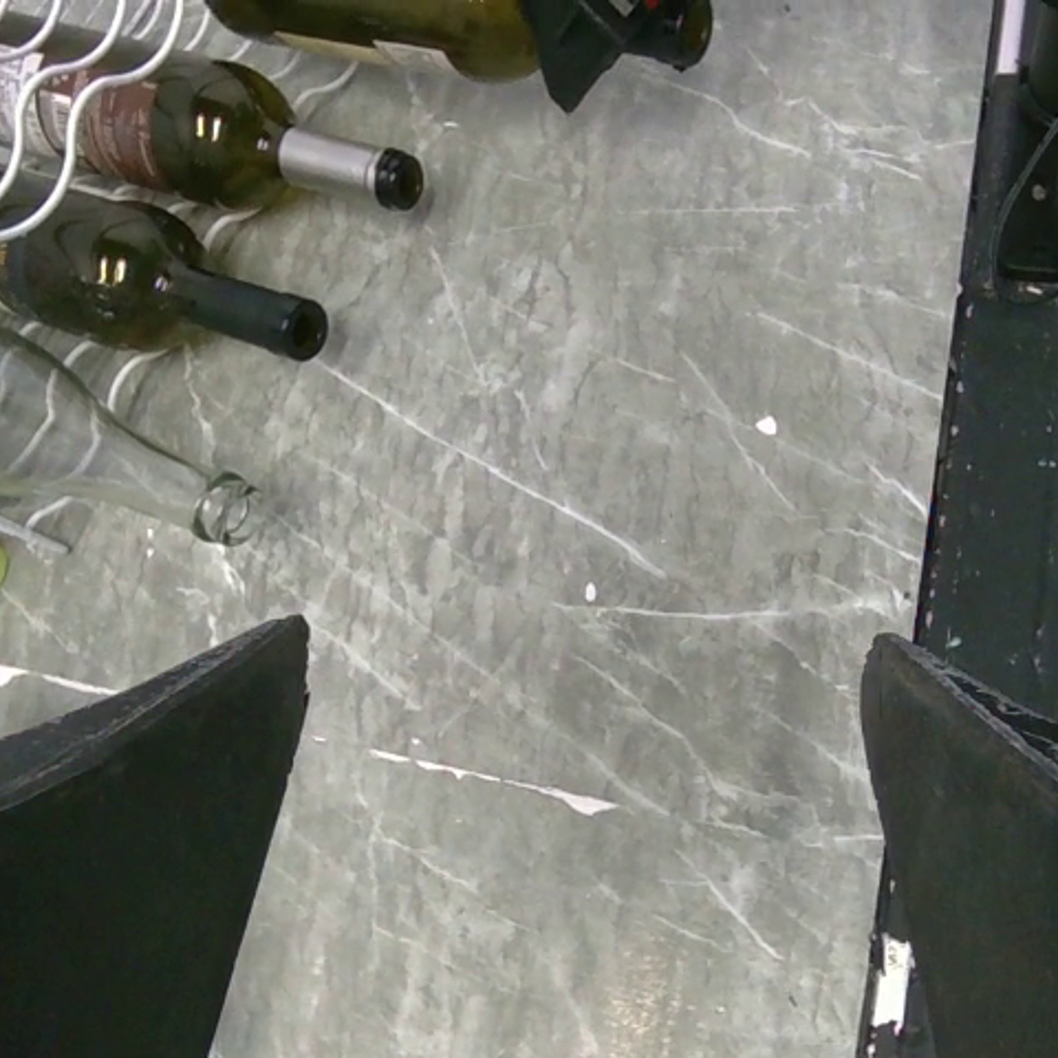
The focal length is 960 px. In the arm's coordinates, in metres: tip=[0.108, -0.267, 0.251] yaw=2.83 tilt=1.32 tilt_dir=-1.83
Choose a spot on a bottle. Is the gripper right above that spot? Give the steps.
Bottle: at (192, 133)
Spot straight below the gripper: (735, 834)
Offset right in the picture ~ -0.251 m
Offset up in the picture ~ 0.331 m
Picture right, in the arm's axes = (cos(yaw), sin(yaw)) = (cos(2.83), sin(2.83)) = (-0.952, 0.307)
Picture up, in the arm's axes = (-sin(yaw), cos(yaw)) = (-0.307, -0.952)
Move = offset right * picture right + offset up * picture up = -0.251 * (-0.952, 0.307) + 0.331 * (-0.307, -0.952) = (0.137, -0.392) m
New position = tip + move = (0.108, -0.267) + (0.137, -0.392) = (0.245, -0.659) m
Distance to move = sqrt(0.137**2 + (-0.392)**2) = 0.415 m
Lined up (within 0.02 m)? 0.415 >= 0.02, so no
